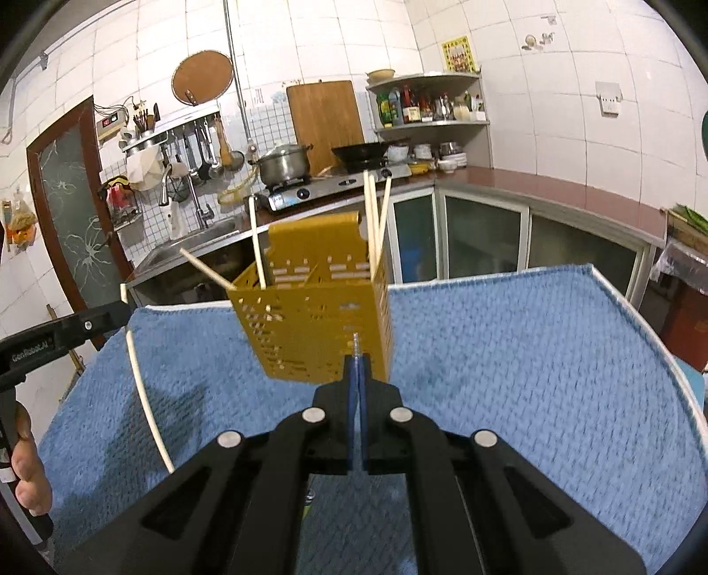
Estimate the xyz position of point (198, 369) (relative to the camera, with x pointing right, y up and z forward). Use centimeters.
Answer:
(-22.7, -11.5, 33.8)

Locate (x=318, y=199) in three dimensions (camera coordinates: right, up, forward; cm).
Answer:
(-16.0, 40.3, 115.2)

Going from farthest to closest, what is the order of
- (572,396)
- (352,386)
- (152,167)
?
1. (152,167)
2. (572,396)
3. (352,386)

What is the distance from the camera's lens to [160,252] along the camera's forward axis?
1.074m

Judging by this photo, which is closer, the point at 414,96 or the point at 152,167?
the point at 152,167

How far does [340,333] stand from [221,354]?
222mm

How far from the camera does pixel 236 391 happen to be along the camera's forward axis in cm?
29.6

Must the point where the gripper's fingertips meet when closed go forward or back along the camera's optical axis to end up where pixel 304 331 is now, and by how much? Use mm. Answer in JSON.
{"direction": "forward", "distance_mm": 126}

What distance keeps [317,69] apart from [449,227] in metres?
1.254

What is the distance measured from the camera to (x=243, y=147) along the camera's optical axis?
1.280m

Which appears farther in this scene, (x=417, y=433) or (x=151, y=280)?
(x=151, y=280)

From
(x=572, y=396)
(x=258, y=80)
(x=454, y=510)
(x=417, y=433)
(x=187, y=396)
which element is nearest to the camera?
(x=454, y=510)

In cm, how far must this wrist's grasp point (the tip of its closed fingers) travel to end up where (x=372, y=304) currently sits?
9.9

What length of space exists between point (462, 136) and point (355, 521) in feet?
6.484

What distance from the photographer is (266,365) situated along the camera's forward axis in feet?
0.992

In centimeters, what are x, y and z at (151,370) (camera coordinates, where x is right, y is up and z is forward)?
(-33.4, -13.1, 34.2)

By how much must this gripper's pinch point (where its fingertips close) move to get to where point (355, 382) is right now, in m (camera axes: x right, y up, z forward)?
(-0.001, 0.002, -0.029)

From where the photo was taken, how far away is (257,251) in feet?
0.979

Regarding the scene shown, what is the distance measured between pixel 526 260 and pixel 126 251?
6.760 ft

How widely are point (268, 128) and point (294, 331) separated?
58.55 inches

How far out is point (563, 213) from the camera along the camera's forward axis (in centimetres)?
68.9

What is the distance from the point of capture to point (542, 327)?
0.295 meters

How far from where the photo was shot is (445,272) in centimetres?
146.8

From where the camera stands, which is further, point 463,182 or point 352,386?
point 463,182

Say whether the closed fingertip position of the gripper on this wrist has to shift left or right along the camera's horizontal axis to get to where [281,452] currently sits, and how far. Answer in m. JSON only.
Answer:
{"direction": "left", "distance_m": 0.020}

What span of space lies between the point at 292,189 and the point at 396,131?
991 mm

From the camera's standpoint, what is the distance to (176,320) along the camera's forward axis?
47.0cm
